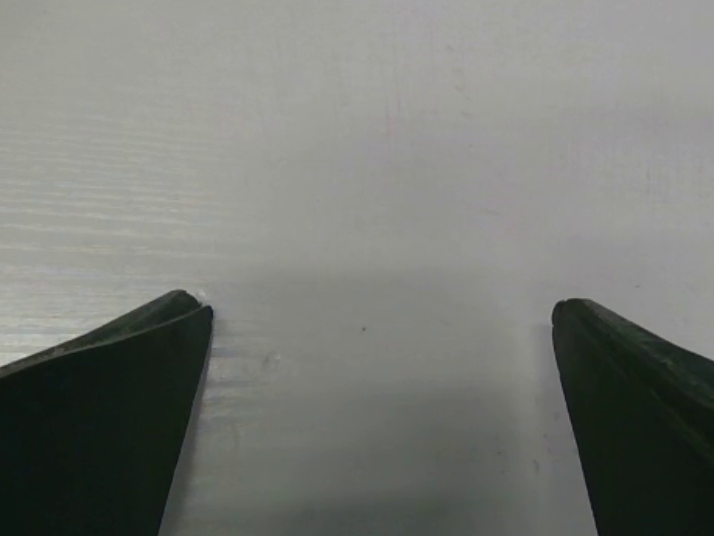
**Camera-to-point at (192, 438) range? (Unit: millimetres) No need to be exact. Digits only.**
148

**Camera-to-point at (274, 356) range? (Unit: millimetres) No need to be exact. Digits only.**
155

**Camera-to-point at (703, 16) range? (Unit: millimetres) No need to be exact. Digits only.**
206

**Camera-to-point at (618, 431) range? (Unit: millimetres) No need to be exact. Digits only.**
109

